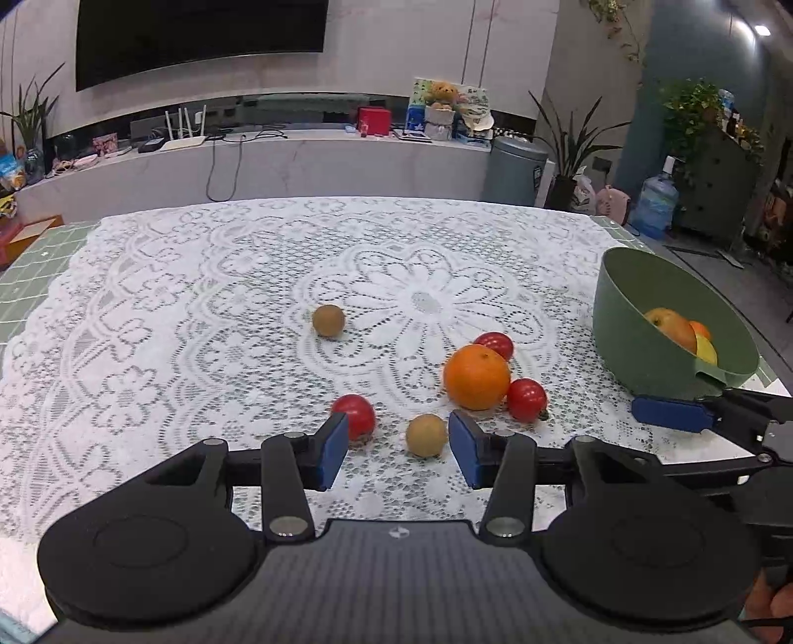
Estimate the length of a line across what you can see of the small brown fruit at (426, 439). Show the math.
True span ~ 2.7 cm
Endpoints: (423, 414), (429, 457)
Span in the image = sqrt((429 - 423)**2 + (457 - 414)**2) = 43 px
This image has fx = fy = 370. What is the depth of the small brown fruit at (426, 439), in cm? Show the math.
Distance from the camera = focal length * true span / span in the image = 370 * 2.7 / 43 = 23.2 cm
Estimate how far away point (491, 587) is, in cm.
4.3
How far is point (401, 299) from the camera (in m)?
0.352
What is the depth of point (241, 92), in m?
1.335
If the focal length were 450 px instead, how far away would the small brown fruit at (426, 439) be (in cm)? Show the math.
Distance from the camera = focal length * true span / span in the image = 450 * 2.7 / 43 = 28.3 cm
